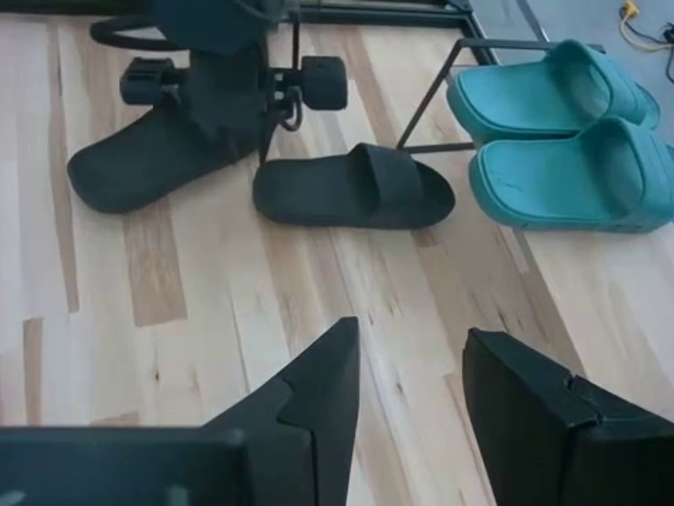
From the lens, the point at (x=239, y=210) is about 20.3 inches away.
The camera's distance to the point at (x=506, y=100) comes out to 17.1 inches.
Comparing the point at (x=492, y=235) with the point at (x=30, y=189), the nearer to the camera is the point at (x=30, y=189).
In this photo, of the point at (x=444, y=269) and the point at (x=94, y=418), the one closer to the camera is the point at (x=94, y=418).
The point at (x=525, y=255) is at a depth of 16.0 inches.
